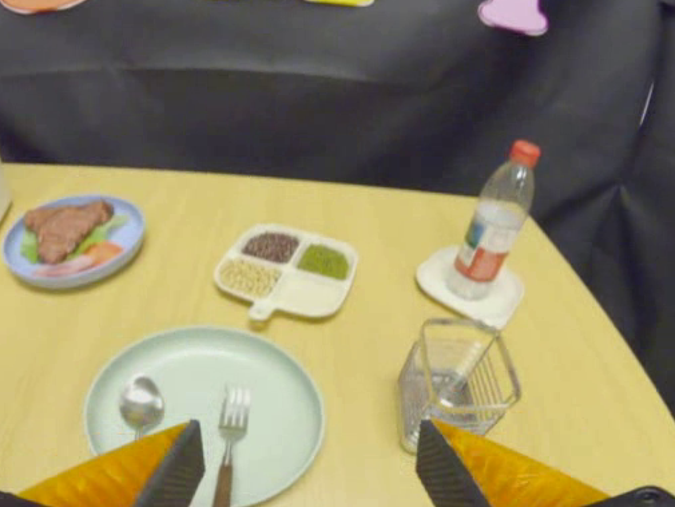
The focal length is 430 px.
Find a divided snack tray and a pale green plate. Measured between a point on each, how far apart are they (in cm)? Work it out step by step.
Divided snack tray: pixel (288, 272), depth ≈ 52.2 cm
Pale green plate: pixel (281, 392), depth ≈ 36.8 cm
Offset across the image ≈ 11.4 cm
Depth offset = 52.2 − 36.8 = 15.4 cm
Distance = √(offset across the image² + depth offset²) = √(11.4² + 15.4²) = 19.2 cm
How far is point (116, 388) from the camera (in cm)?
33.3
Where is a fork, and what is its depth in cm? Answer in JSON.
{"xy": [223, 468], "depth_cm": 28.3}
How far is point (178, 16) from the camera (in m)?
0.662
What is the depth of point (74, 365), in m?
0.358
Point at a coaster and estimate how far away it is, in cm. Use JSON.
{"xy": [471, 290], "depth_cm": 52.0}
